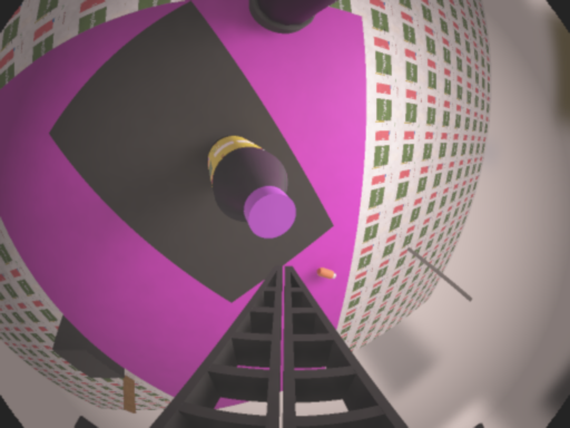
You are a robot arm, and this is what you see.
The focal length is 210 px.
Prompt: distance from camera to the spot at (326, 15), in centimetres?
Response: 20.8 centimetres

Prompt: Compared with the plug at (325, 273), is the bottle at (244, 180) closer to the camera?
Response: Yes

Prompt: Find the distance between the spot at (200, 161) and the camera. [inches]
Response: 9.9 inches

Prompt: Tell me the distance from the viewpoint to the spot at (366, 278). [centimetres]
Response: 228.0 centimetres

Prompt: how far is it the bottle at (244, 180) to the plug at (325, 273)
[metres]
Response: 0.339 metres

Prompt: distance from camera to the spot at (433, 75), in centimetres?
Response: 136.3 centimetres

